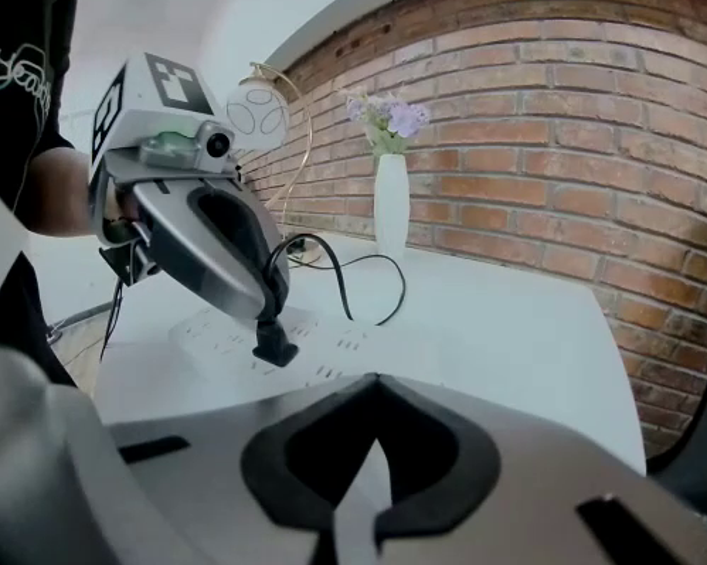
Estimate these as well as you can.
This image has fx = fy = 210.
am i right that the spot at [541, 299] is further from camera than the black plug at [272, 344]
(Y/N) Y
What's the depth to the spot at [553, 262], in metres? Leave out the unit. 0.308
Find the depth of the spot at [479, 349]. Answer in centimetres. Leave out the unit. 18.7
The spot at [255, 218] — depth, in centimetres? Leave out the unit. 15.3
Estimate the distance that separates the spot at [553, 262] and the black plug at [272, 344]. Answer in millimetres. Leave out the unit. 472
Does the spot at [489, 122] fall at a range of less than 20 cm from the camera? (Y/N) N
